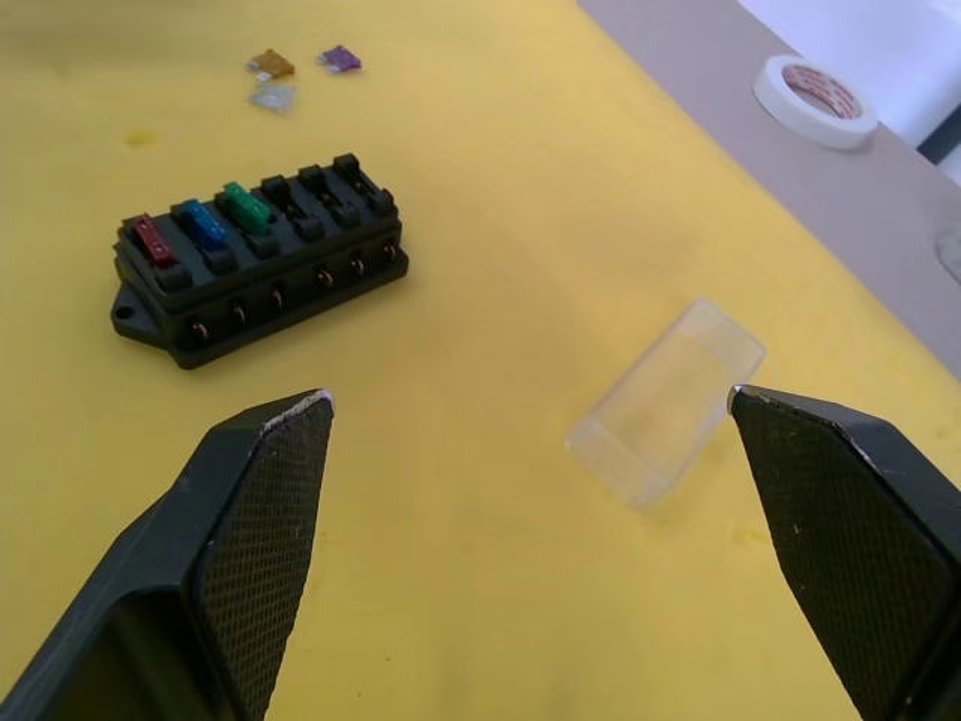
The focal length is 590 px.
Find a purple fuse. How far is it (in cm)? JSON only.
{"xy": [338, 59], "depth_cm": 31.3}
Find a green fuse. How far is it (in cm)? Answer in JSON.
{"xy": [245, 209], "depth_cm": 19.2}
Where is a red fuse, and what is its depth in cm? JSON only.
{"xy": [161, 256], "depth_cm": 17.3}
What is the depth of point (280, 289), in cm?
19.7
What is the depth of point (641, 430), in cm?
21.8
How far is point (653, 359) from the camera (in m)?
0.244
